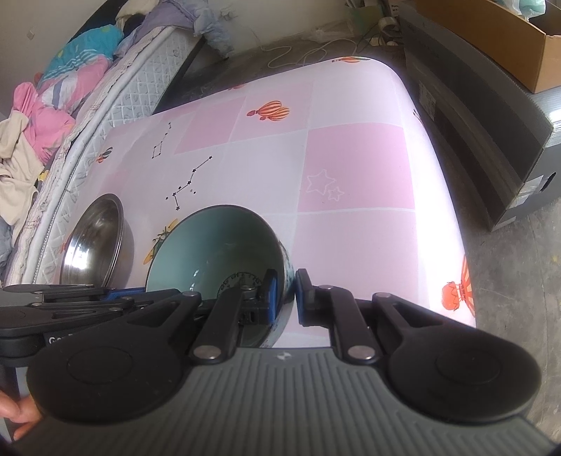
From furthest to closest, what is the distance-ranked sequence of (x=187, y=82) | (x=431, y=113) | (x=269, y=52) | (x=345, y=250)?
(x=187, y=82)
(x=269, y=52)
(x=431, y=113)
(x=345, y=250)

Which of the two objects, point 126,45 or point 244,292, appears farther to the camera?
point 126,45

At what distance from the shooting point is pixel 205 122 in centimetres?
35.5

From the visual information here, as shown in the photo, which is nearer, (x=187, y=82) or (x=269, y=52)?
(x=269, y=52)

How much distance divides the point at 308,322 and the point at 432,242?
12.8cm

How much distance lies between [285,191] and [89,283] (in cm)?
31.1

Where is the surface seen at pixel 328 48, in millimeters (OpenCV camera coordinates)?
(233, -860, 1168)

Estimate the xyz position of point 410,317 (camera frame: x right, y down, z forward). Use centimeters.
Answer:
(4.2, 3.5, 7.5)

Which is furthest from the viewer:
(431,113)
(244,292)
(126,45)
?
(126,45)

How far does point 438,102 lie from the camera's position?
1.940ft

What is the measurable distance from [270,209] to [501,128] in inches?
18.98

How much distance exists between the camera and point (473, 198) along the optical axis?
1.905 ft

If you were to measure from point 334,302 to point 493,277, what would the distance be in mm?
665

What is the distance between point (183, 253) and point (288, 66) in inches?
51.28

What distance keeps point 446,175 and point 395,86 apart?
1.654 ft

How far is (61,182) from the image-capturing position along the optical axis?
0.579 m

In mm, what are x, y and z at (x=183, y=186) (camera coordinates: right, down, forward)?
(-121, -32, 303)

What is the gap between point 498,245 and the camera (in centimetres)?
51.6

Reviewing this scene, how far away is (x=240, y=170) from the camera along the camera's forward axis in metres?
0.276

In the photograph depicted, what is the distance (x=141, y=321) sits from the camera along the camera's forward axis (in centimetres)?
6.6

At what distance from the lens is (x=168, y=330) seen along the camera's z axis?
6.1cm

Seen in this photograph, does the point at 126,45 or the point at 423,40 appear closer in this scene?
the point at 423,40

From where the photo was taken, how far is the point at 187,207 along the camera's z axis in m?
0.282
